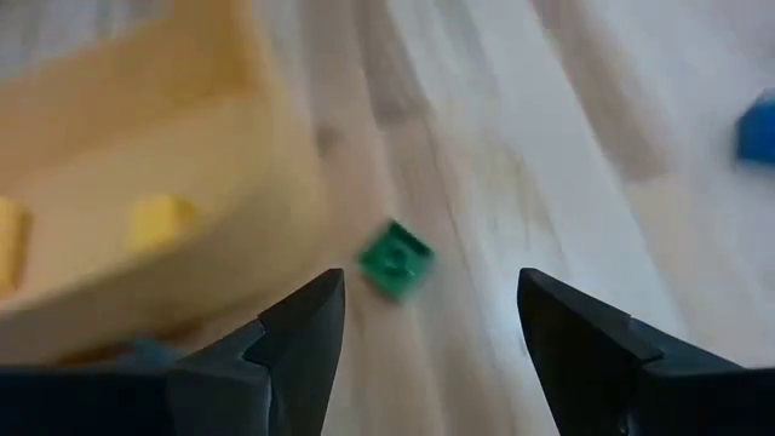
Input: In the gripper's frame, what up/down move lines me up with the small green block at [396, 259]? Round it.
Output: Down by 4 cm
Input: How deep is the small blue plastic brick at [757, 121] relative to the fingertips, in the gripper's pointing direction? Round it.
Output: ~14 cm
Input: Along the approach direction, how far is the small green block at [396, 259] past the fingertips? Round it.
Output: ~11 cm
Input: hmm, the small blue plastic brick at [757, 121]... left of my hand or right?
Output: Right
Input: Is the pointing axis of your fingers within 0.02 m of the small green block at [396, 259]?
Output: No
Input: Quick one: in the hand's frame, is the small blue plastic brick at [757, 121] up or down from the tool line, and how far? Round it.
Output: Up by 3 cm
